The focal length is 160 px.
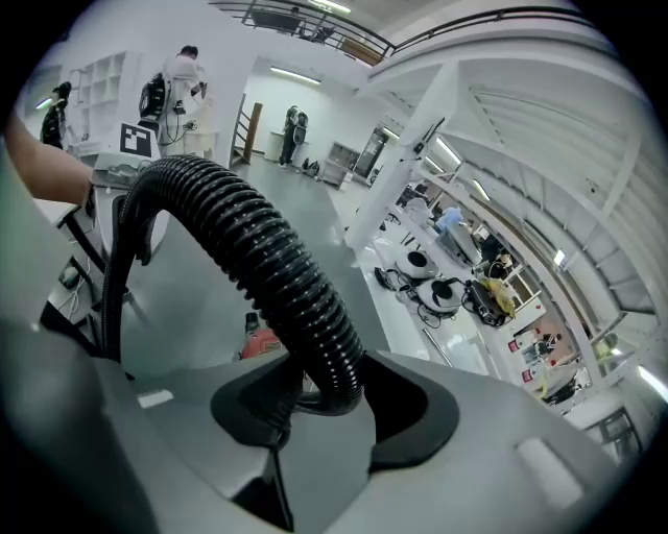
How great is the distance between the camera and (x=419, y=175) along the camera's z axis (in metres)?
1.228

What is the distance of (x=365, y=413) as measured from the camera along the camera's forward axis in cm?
80.1

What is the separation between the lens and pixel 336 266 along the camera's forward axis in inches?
64.71

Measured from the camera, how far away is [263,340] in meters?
0.517

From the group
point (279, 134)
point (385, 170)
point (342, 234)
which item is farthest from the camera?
point (279, 134)

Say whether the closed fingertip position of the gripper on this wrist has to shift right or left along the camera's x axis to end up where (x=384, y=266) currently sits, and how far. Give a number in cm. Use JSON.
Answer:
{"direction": "right", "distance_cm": 46.9}

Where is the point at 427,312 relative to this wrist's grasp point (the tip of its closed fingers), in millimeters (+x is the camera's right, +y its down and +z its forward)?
(708, 257, 962)

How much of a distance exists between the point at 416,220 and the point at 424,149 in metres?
0.672

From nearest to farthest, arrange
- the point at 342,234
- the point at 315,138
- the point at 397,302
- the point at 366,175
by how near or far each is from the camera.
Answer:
the point at 397,302, the point at 342,234, the point at 315,138, the point at 366,175

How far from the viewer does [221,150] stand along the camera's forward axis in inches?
61.35

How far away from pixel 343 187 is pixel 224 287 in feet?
15.320

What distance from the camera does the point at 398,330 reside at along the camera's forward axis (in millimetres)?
1516

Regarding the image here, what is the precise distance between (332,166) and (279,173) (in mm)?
1896

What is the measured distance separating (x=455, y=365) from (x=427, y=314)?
0.422 meters

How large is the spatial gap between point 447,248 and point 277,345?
138.8 centimetres

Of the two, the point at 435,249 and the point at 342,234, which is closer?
the point at 435,249

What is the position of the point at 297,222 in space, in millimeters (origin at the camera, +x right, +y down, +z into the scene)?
(-455, -618, 1956)

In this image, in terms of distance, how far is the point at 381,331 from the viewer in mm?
1301

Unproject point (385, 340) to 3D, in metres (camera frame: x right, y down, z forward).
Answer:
(0.441, 0.590, 1.250)

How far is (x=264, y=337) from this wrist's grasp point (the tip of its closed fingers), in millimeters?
521

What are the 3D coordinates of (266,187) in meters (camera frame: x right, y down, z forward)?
(-1.109, -1.392, 2.343)

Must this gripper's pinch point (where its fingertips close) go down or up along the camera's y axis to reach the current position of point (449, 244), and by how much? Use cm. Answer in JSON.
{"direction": "up", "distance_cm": 27.2}

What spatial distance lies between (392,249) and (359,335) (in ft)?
3.335

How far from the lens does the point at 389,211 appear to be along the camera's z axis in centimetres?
163.5

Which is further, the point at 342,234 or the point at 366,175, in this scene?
the point at 366,175

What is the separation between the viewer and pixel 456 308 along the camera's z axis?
3.386 feet

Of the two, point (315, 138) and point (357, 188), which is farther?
point (357, 188)
